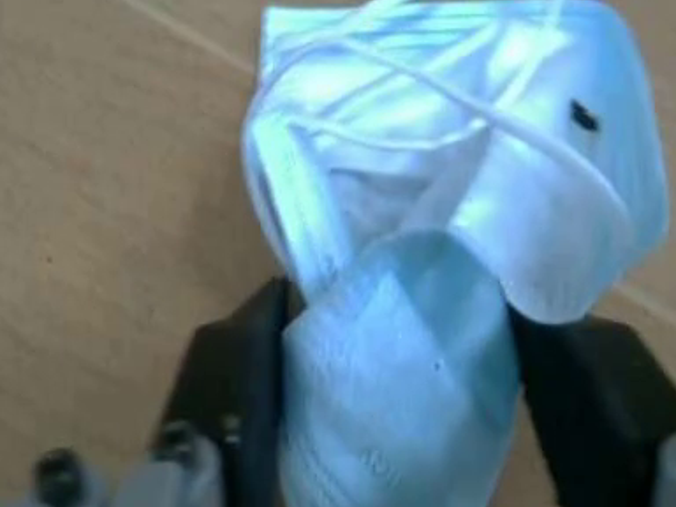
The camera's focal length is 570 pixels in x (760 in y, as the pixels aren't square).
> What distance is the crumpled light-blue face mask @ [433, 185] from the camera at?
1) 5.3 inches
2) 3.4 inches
1
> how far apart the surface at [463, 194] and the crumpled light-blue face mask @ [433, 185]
0.5 inches
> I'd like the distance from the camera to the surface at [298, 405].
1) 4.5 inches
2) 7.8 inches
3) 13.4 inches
1
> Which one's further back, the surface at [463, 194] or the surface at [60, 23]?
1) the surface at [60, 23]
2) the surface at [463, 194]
1
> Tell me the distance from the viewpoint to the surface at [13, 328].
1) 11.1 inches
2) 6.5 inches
2
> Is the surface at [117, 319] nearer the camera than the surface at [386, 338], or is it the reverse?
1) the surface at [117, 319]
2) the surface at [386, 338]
2
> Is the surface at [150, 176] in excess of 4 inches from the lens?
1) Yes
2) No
1
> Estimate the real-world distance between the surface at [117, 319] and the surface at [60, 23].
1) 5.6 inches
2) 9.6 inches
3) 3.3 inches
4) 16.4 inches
3
